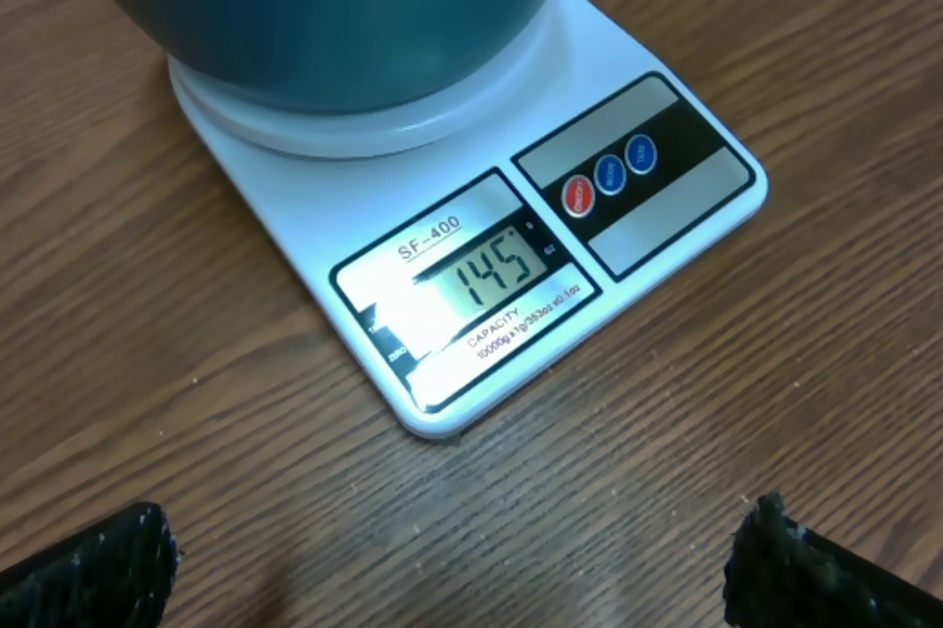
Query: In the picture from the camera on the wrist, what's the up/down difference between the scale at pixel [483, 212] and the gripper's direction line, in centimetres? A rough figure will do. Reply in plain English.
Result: In the end effector frame, the vertical misalignment between the approach axis and the scale is 2 centimetres up.
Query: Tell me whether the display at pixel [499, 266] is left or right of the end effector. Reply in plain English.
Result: The lateral correction needed for the display at pixel [499, 266] is to the right.
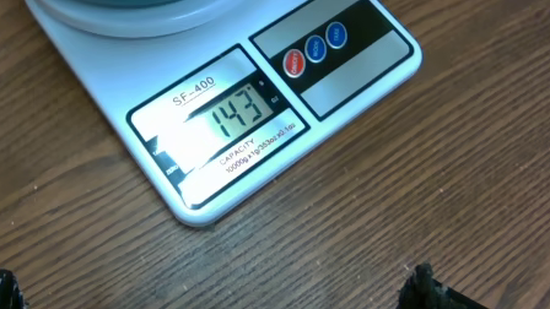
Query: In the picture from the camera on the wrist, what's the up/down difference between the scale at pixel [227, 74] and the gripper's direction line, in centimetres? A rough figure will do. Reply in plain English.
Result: In the end effector frame, the vertical misalignment between the approach axis and the scale is 2 centimetres up.
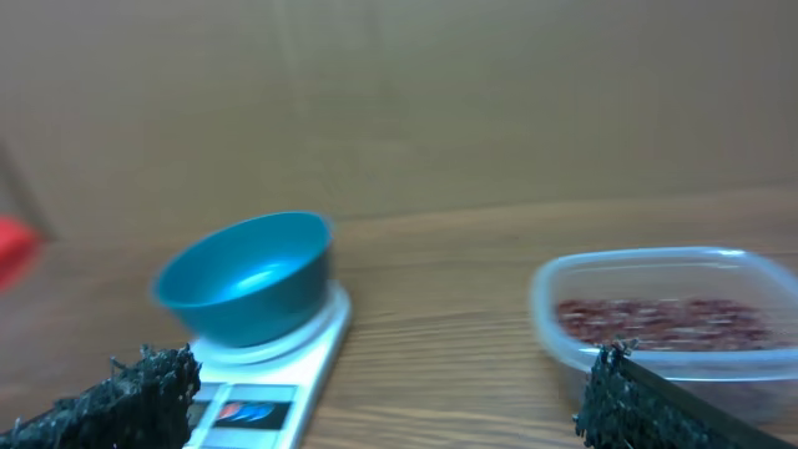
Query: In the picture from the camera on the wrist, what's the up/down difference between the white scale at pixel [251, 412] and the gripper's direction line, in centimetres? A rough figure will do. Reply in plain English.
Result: In the end effector frame, the vertical misalignment between the approach axis and the white scale is 20 centimetres down.
